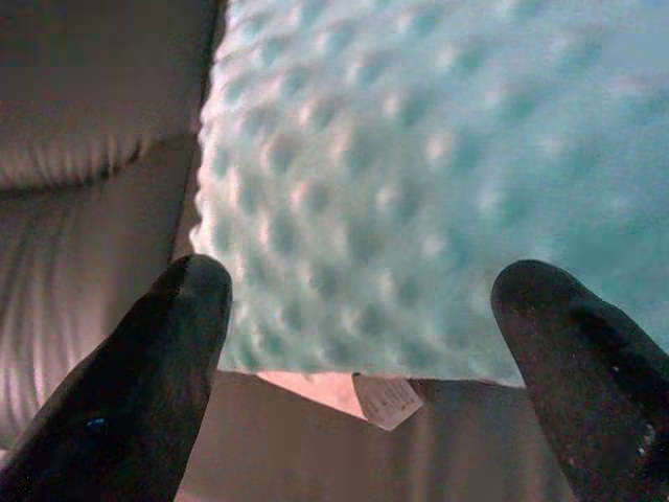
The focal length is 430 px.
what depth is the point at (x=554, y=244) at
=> 10.1 cm
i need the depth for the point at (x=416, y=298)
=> 11.6 cm
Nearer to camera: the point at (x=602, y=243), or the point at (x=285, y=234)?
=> The point at (x=602, y=243)
